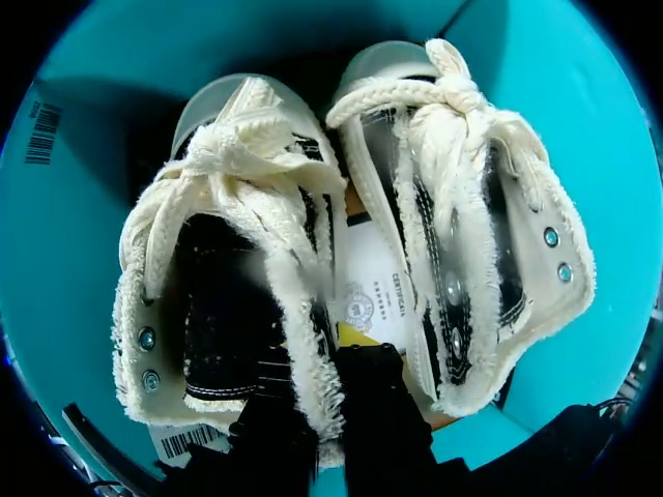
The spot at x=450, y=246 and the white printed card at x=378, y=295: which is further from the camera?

the white printed card at x=378, y=295

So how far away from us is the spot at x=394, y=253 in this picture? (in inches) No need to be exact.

approximately 5 in

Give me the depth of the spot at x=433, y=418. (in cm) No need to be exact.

approximately 16 cm

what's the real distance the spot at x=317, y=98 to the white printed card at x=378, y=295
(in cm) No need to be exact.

approximately 15 cm

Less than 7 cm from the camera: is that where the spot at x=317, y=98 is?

no

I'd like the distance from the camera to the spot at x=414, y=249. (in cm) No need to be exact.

approximately 8 cm

